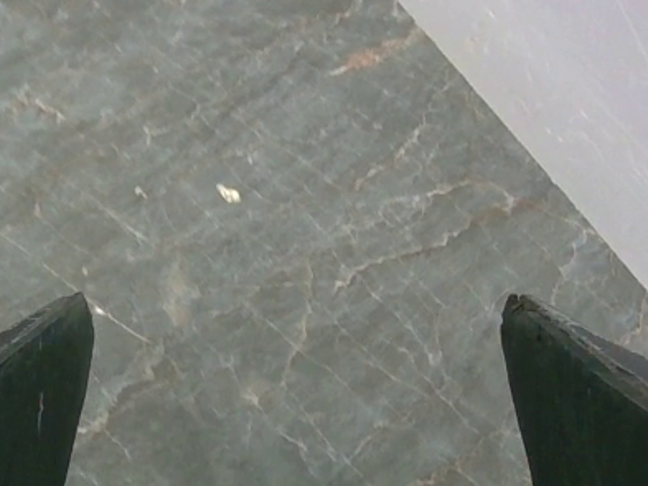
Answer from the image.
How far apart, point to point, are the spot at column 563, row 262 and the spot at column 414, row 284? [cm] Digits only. 7.3
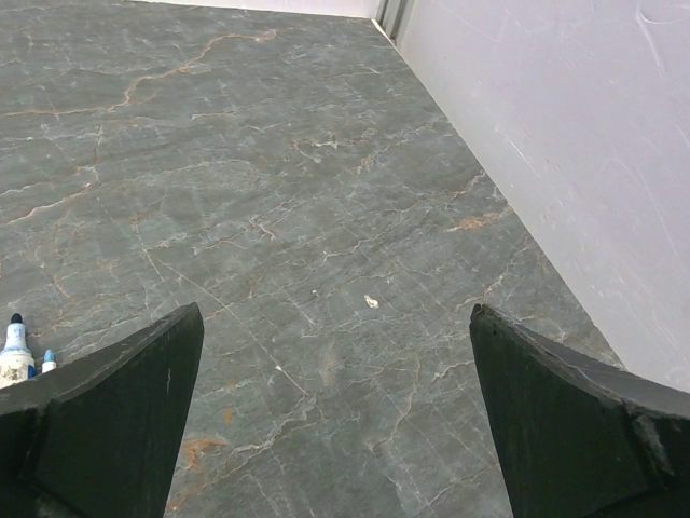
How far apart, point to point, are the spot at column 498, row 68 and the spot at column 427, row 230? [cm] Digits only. 18.3
